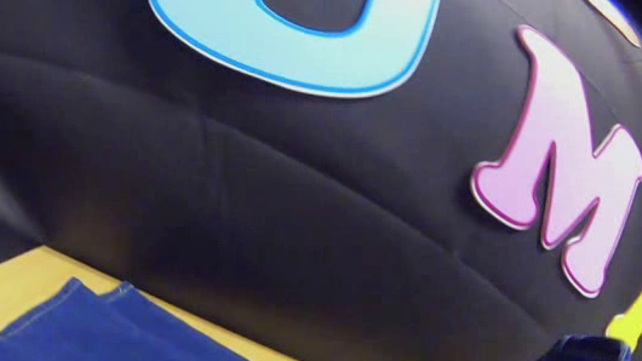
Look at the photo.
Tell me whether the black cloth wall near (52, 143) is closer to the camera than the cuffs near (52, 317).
No
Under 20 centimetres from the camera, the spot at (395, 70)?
No
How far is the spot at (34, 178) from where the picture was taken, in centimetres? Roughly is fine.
38 centimetres
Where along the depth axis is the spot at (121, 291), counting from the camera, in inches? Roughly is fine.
16 inches
